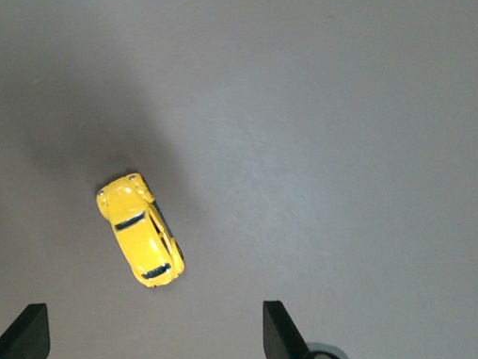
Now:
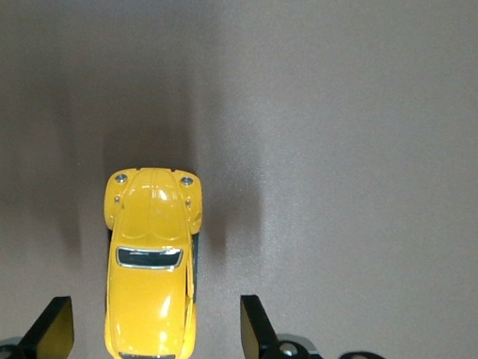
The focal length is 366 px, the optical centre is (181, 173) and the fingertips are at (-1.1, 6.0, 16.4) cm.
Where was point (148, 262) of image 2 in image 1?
[131, 223]
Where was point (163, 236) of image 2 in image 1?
[132, 209]
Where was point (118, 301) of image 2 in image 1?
[127, 249]
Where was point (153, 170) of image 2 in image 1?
[115, 181]
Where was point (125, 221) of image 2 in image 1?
[112, 211]
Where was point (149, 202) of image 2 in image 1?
[118, 196]
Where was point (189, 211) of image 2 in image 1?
[139, 190]
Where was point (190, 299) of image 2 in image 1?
[163, 232]
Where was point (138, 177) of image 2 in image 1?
[109, 188]
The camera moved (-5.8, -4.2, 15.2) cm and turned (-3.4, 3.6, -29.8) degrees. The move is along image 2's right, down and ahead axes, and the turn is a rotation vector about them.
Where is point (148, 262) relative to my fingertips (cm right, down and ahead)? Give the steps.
Match in image 1: (131, 223)
Lens distortion: small
Without the rotation = (131, 223) rotated by (3.4, -3.6, 29.8) degrees = (96, 165)
Parallax in y = 165 - 262 = -97 px
Pixels from centre = 165 - 173 = -8 px
Depth = (focal length * move down - pixels from centre * move ahead) / parallax = (366 * (-4.2) - (-8) * 15.2) / (-97) = (-1537.2 - (-121.6)) / (-97) = -1415.6 / (-97) = 14.6 cm
Right of the camera = (x - centre x) * depth / focal length = (148 - 181) * 14.6 / 366 = -1.3 cm
Down from the camera = (y - centre y) * depth / focal length = (262 - 173) * 14.6 / 366 = 3.6 cm
From the fingertips = (right, down, depth) - fingertips = (-1.3, 3.6, 14.6) - (-1.1, 6.0, 16.4) = (-0.2, -2.4, -1.8) cm
Would closing now pinch that exact spot? no
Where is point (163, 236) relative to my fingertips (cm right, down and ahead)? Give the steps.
Match in image 1: (132, 209)
Lens distortion: small
Without the rotation = (132, 209) rotated by (3.4, -3.6, 29.8) degrees = (103, 153)
Parallax in y = 153 - 236 = -83 px
Pixels from centre = 153 - 173 = -20 px
Depth = (focal length * move down - pixels from centre * move ahead) / parallax = (366 * (-4.2) - (-20) * 15.2) / (-83) = (-1537.2 - (-304)) / (-83) = -1233.2 / (-83) = 14.9 cm
Right of the camera = (x - centre x) * depth / focal length = (163 - 181) * 14.9 / 366 = -0.7 cm
Down from the camera = (y - centre y) * depth / focal length = (236 - 173) * 14.9 / 366 = 2.6 cm
From the fingertips = (right, down, depth) - fingertips = (-0.7, 2.6, 14.9) - (-1.1, 6.0, 16.4) = (0.4, -3.4, -1.5) cm
Would closing now pinch that exact spot? no
